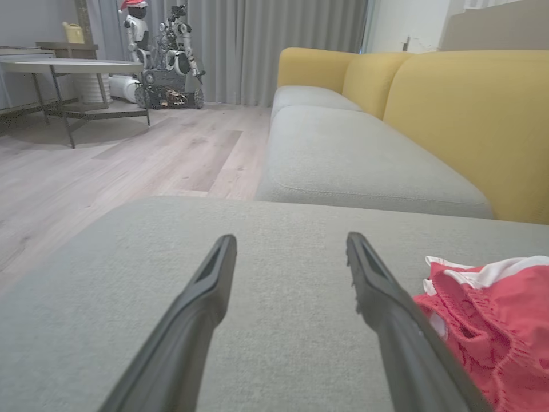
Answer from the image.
**If I'm looking through this camera, how far away is the spot at pixel (124, 189)? Measure in meters. Use a full sentence.**
The camera is separated from the spot at pixel (124, 189) by 1.289 m.

**Please report the distance between the lens and the spot at pixel (20, 248). Measure in meters. Use a full sentence.**
The picture puts the spot at pixel (20, 248) at a depth of 0.889 m.

**Where along the depth axis is the spot at pixel (35, 393), counting from the camera? Measure in meters. Use a full sentence.**
The range from the camera to the spot at pixel (35, 393) is 0.187 m.

**Could you figure out which of the spot at pixel (495, 94) and the spot at pixel (33, 395) is farther away? Use a full sentence.**
Between the spot at pixel (495, 94) and the spot at pixel (33, 395), the object deeper in the scene is the spot at pixel (495, 94).

**Tell me the distance from the viewpoint to the spot at pixel (115, 163). Measure in meters. Use a full sentence.**
The distance from the camera to the spot at pixel (115, 163) is 1.553 m.

**Depth reading at the spot at pixel (444, 290)? Measure in meters. Use a full sentence.**
The camera sees the spot at pixel (444, 290) at a depth of 0.223 m.

